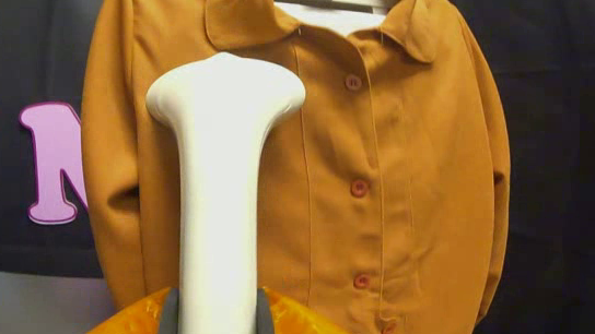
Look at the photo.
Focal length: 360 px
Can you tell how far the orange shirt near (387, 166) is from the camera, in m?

It's 0.330 metres away.

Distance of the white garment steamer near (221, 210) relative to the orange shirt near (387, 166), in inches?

It's about 8.9 inches.

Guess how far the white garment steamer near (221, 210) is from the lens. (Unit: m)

That's 0.135 metres.

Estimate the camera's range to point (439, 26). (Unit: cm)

36.9 centimetres or so.

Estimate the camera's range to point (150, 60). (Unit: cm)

Its depth is about 27.0 centimetres.

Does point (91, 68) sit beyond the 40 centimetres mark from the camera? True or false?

False

